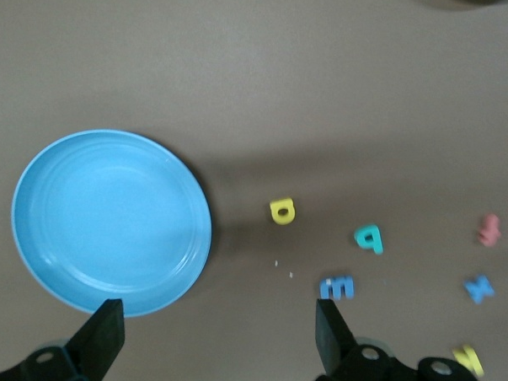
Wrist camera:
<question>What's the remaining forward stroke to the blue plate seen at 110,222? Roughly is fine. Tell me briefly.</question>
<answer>Looks like 179 millimetres.</answer>
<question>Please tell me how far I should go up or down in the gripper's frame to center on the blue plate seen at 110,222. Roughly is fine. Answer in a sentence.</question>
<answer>The blue plate seen at 110,222 is 5 millimetres up.</answer>
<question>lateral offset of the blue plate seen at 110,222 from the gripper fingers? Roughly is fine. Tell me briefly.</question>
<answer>Best guess: 127 millimetres to the left.</answer>
